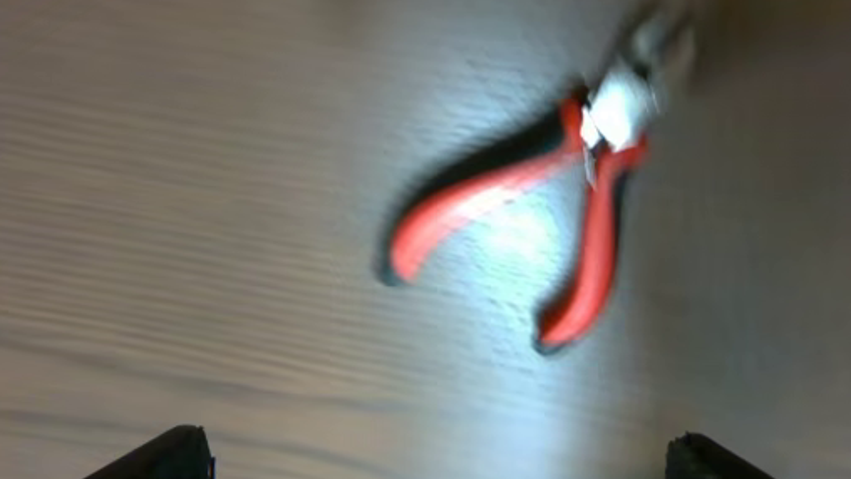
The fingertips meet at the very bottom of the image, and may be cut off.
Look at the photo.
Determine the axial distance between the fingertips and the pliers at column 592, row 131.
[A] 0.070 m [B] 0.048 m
A
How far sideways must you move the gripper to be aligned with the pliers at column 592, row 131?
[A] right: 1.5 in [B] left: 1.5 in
A
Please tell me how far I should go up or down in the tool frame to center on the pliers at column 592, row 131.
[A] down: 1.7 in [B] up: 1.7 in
B
